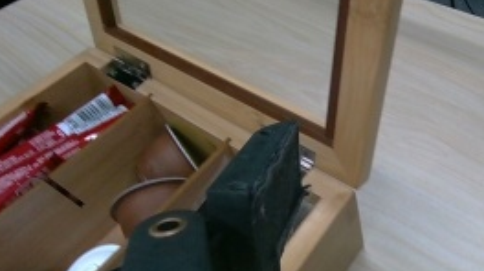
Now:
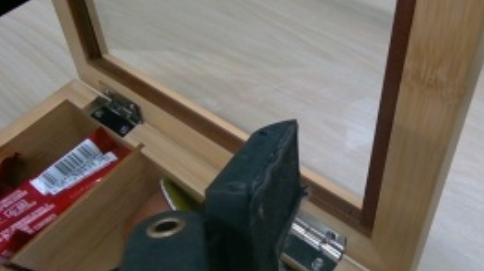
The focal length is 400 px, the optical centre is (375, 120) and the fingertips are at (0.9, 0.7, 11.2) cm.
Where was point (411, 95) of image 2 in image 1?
[355, 25]
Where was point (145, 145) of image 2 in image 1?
[154, 94]
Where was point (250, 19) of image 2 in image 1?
[238, 8]
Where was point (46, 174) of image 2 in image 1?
[69, 119]
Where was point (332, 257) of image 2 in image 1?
[305, 168]
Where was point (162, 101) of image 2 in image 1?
[169, 59]
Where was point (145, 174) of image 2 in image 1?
[152, 121]
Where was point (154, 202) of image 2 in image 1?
[161, 141]
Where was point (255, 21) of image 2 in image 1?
[243, 10]
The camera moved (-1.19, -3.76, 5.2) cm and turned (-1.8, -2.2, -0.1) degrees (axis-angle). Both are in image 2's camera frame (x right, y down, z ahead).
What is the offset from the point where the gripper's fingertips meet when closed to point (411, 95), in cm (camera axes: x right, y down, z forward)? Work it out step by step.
Same point in image 1: (355, 25)
Lens distortion: small
With the camera's turn undone = (355, 25) rotated by (1.8, 2.2, 0.1) degrees = (370, 12)
Disparity in y = 12 - 95 = -83 px
Pixels from centre = 12 - 120 = -108 px
Depth = (focal length * move down - pixels from centre * move ahead) / disparity = (400 * (-3.76) - (-108) * 5.2) / (-83) = (-1504 - (-561.6)) / (-83) = -942.4 / (-83) = 11.4 cm
Right of the camera = (x - centre x) * depth / focal length = (411 - 375) * 11.4 / 400 = 1.0 cm
Down from the camera = (y - centre y) * depth / focal length = (95 - 120) * 11.4 / 400 = -0.7 cm
From the fingertips = (right, down, depth) - fingertips = (1.0, -0.7, 11.4) - (0.9, 0.7, 11.2) = (0.1, -1.4, 0.2) cm
Between the fingers? maybe
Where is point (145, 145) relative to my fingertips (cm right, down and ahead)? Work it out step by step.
Same point in image 1: (154, 94)
Lens distortion: small
With the camera's turn undone = (154, 94) rotated by (1.8, 2.2, 0.1) degrees = (173, 82)
Disparity in y = 82 - 145 = -63 px
Pixels from centre = 82 - 120 = -38 px
Depth = (focal length * move down - pixels from centre * move ahead) / disparity = (400 * (-3.76) - (-38) * 5.2) / (-63) = (-1504 - (-197.6)) / (-63) = -1306.4 / (-63) = 20.7 cm
Right of the camera = (x - centre x) * depth / focal length = (145 - 375) * 20.7 / 400 = -11.9 cm
Down from the camera = (y - centre y) * depth / focal length = (145 - 120) * 20.7 / 400 = 1.3 cm
From the fingertips = (right, down, depth) - fingertips = (-11.9, 1.3, 20.7) - (0.9, 0.7, 11.2) = (-12.8, 0.6, 9.5) cm
Between the fingers? no
